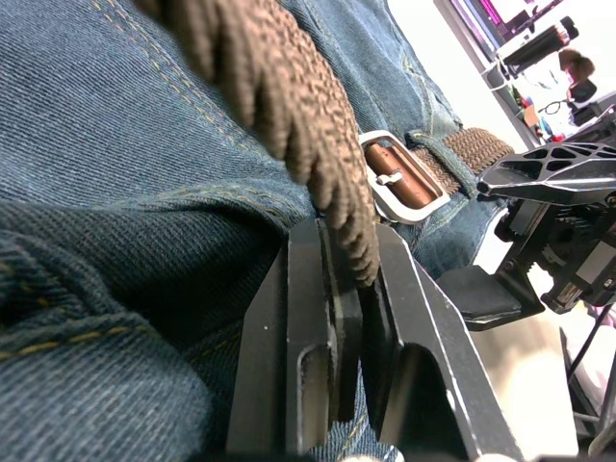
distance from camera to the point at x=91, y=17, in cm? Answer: 9.8 cm
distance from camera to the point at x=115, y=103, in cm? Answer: 9.3 cm
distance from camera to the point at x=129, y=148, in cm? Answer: 9.0 cm
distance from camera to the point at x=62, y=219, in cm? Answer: 6.3 cm
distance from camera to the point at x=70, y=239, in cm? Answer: 6.3 cm
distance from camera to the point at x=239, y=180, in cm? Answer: 10.6 cm
